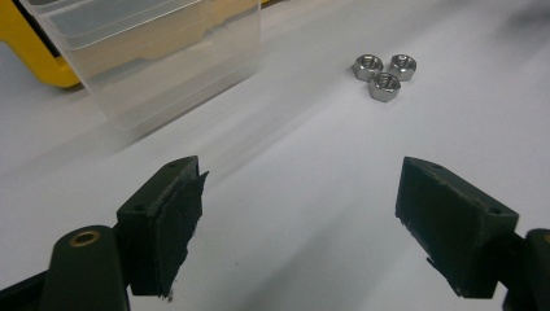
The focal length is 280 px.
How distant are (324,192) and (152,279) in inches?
5.29

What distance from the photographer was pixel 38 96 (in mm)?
224

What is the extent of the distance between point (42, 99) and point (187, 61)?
0.436 ft

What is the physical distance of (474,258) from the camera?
0.070 meters

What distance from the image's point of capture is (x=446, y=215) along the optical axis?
0.255 feet

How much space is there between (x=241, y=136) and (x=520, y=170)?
0.663 ft

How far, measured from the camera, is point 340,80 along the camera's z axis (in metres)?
0.244

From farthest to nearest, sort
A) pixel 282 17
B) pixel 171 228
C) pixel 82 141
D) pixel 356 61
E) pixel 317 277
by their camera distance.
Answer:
pixel 282 17 > pixel 356 61 > pixel 82 141 > pixel 317 277 > pixel 171 228

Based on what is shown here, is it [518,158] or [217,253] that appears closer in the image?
[217,253]

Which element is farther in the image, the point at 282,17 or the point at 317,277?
the point at 282,17

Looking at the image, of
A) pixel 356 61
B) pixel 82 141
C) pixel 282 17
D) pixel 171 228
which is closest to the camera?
pixel 171 228

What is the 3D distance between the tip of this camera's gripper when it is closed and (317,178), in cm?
8.1

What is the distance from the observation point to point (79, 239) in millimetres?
64

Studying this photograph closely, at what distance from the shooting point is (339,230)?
17.3 cm

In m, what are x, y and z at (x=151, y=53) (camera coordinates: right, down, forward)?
(-0.073, -0.060, 0.165)

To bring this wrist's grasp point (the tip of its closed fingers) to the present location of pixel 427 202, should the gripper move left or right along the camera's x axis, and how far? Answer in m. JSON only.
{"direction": "right", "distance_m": 0.037}

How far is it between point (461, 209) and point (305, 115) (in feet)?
0.515

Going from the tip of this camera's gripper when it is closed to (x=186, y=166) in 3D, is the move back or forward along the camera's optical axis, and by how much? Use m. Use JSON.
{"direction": "back", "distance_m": 0.027}

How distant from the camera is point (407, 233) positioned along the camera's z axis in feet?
0.566

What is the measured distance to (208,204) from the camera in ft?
0.588

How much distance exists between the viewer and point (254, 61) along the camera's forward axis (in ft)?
0.829

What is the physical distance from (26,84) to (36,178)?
0.322 feet

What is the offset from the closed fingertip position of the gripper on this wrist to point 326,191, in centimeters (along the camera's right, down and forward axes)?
(2.4, 1.6, 7.4)

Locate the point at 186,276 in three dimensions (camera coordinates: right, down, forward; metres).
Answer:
(-0.049, 0.067, 0.156)

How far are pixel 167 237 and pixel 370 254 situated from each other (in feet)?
0.431

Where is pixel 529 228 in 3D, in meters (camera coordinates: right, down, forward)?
(0.161, 0.046, 0.177)

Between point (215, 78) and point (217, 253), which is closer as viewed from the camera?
point (217, 253)
